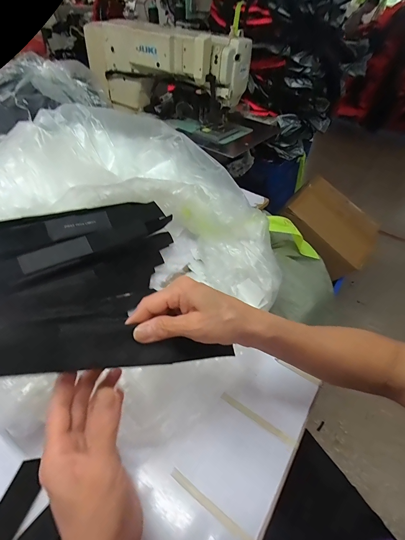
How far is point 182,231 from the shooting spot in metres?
0.645

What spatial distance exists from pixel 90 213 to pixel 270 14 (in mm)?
1309

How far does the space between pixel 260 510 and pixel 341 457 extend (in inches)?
36.55

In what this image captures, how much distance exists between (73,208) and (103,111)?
27.8 cm

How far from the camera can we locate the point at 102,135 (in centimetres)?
61.2

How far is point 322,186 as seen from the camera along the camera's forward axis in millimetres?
1303

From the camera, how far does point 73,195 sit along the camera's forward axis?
51.6 centimetres

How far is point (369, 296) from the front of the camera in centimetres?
178.8

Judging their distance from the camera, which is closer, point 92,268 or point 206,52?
point 92,268

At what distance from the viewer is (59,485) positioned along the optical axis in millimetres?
198

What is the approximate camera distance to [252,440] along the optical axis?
0.389m

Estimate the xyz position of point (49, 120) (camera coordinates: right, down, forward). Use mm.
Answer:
(-304, -297, 567)

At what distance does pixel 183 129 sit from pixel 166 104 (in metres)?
0.129

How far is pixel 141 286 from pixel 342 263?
0.982 m

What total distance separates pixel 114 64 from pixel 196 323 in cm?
108.7

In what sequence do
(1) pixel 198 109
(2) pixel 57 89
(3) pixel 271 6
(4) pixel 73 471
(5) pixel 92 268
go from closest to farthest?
1. (4) pixel 73 471
2. (5) pixel 92 268
3. (2) pixel 57 89
4. (1) pixel 198 109
5. (3) pixel 271 6

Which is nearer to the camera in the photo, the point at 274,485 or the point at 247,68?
the point at 274,485

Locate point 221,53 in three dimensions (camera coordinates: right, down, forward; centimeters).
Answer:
(5.0, -58.5, 77.1)

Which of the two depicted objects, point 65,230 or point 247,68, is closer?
point 65,230

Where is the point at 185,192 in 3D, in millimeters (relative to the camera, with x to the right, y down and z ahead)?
(-34, -157, 578)

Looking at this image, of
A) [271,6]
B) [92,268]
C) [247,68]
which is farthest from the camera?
[271,6]

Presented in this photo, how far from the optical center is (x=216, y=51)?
0.771 m

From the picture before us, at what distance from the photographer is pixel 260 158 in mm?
1575
